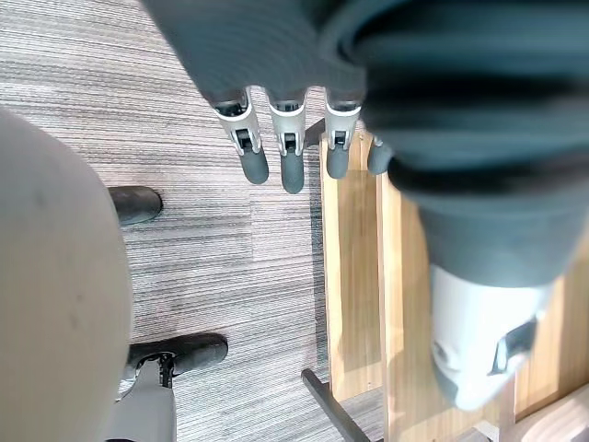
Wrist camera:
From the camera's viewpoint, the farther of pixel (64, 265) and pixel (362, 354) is pixel (362, 354).
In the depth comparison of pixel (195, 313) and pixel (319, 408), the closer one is pixel (195, 313).
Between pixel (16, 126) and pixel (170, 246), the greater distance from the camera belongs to pixel (170, 246).
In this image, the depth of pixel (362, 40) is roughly 47 millimetres.
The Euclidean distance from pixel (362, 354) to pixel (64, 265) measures 569 millimetres.
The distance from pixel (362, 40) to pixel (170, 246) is 531 millimetres.
